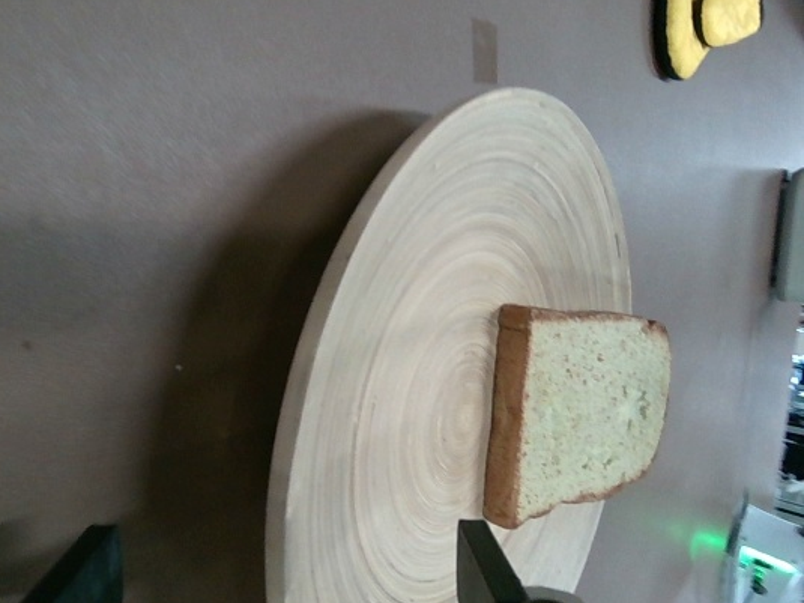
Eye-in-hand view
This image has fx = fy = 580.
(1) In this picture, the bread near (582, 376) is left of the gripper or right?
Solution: right
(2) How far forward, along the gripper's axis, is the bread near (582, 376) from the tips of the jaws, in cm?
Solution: ~15.8 cm
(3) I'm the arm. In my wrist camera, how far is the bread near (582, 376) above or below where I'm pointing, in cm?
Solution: up: 1.4 cm
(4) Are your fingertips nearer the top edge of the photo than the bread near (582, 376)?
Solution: no
